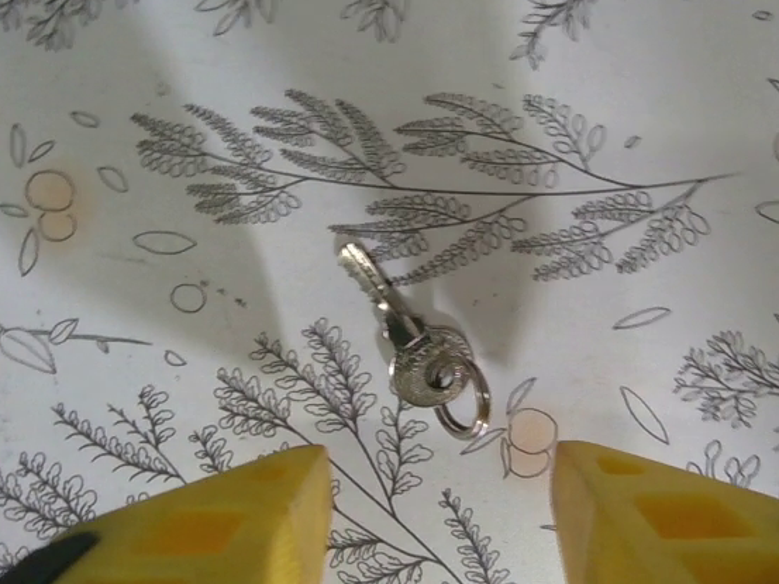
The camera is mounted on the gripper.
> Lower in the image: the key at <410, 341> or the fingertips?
the fingertips
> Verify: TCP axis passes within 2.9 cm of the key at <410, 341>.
yes
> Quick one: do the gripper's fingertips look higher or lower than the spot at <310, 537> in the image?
higher
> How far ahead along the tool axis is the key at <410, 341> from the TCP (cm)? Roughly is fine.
2 cm
